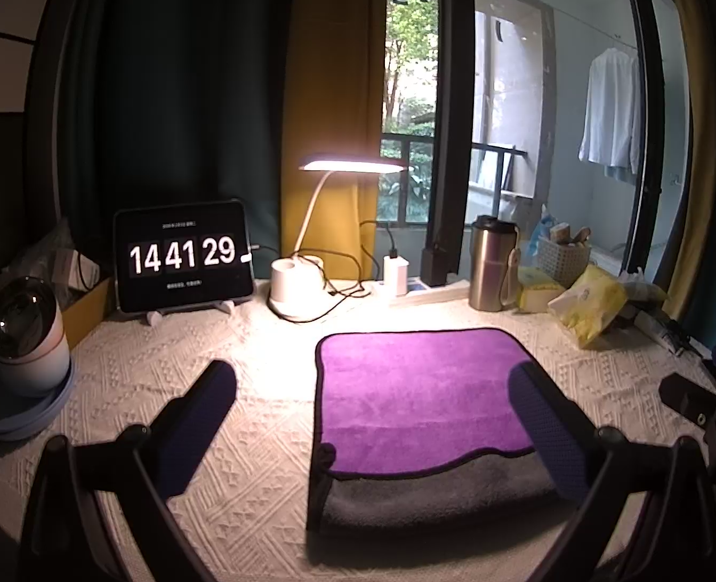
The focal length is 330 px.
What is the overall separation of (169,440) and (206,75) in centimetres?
56.9

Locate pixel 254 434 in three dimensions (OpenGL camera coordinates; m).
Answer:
(-0.104, -0.143, -0.291)

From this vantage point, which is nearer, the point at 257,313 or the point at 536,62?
the point at 257,313

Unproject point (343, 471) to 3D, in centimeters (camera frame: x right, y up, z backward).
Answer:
(-1.4, -15.7, -25.2)

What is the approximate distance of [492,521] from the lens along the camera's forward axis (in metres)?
0.196

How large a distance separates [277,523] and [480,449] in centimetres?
18.0

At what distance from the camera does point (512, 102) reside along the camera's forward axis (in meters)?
2.142

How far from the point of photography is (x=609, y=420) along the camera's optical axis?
0.282m

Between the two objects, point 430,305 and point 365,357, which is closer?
point 365,357

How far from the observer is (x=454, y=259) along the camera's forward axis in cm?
75.2

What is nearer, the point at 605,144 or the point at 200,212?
the point at 200,212

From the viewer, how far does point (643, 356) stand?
14.87 inches

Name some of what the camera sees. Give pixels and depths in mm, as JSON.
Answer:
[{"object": "tablet clock", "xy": [183, 261], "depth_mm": 491}, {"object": "towel", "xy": [415, 397], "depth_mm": 351}, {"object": "white woven tablecloth", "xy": [244, 461], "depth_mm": 259}, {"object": "steel tumbler", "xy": [492, 264], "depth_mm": 517}, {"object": "lit desk lamp", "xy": [292, 285], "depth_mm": 531}]

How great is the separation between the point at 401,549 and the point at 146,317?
1.624 ft

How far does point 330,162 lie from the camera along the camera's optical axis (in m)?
0.350

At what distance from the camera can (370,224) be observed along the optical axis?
1.933ft

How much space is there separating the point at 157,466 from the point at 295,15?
0.583 meters

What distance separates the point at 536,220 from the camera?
2188 millimetres
